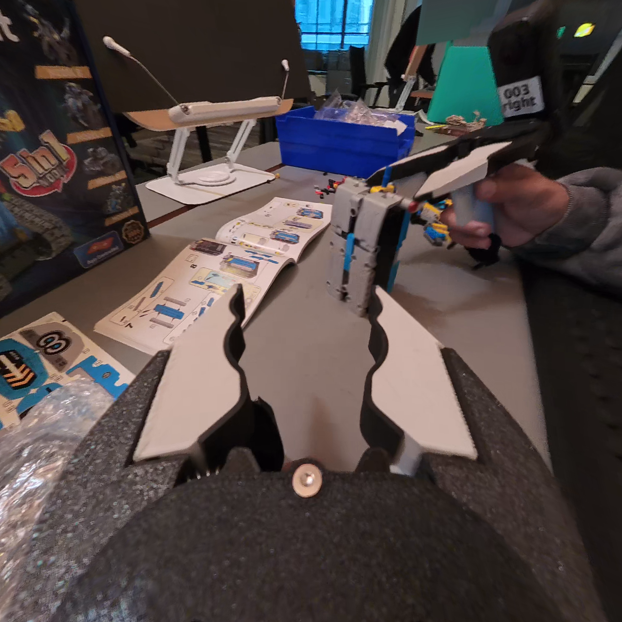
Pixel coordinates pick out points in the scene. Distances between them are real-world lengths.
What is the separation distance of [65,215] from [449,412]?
37.1cm

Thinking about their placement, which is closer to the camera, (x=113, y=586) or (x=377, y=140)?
(x=113, y=586)

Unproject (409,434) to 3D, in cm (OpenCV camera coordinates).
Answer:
(2.4, 3.0, 6.4)

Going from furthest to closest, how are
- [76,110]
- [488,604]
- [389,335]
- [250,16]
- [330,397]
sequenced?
1. [250,16]
2. [76,110]
3. [330,397]
4. [389,335]
5. [488,604]

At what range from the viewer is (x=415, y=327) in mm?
101

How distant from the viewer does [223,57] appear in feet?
1.31

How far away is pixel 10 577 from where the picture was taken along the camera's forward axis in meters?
0.10

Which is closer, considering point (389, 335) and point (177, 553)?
point (177, 553)

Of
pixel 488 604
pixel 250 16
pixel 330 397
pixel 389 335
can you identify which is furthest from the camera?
pixel 250 16

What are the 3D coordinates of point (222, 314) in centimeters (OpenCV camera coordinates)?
(-3.6, 0.2, 10.7)

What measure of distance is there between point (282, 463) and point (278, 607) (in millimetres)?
142

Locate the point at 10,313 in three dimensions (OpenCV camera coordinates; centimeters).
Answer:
(-29.2, 0.2, 25.4)

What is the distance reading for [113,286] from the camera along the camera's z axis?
0.954 feet

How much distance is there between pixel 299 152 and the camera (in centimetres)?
61.8

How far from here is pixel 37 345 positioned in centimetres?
22.9

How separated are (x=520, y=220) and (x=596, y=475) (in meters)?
0.23

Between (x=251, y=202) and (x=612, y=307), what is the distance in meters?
0.50

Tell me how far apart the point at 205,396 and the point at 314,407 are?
0.449 ft

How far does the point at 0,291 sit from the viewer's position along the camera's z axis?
0.791 feet

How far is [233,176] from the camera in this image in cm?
55.6

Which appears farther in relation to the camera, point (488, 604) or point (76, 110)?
point (76, 110)

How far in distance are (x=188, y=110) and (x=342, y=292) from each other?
1.102ft

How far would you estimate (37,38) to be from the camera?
0.683 feet
